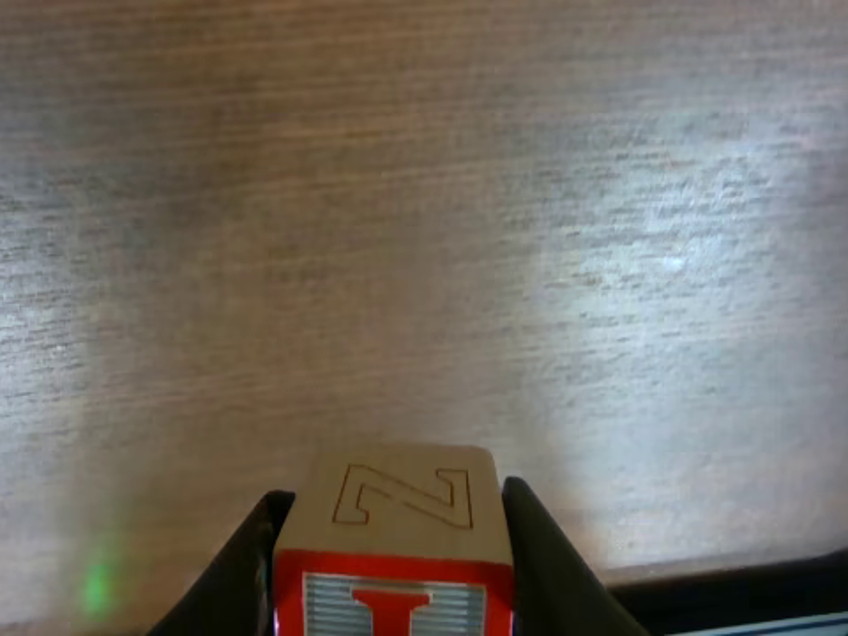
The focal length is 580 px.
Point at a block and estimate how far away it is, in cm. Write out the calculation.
Location: (391, 566)
Endpoints: (278, 540), (507, 540)
Apparent span = 507 − 278 = 229 px
Physical span ≈ 3.0 cm
Distance = focal length × physical span / apparent span = 580 × 3.0 / 229 = 7.6 cm
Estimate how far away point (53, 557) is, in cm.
19.4
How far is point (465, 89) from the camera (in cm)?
11.3
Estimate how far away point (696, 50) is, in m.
0.113
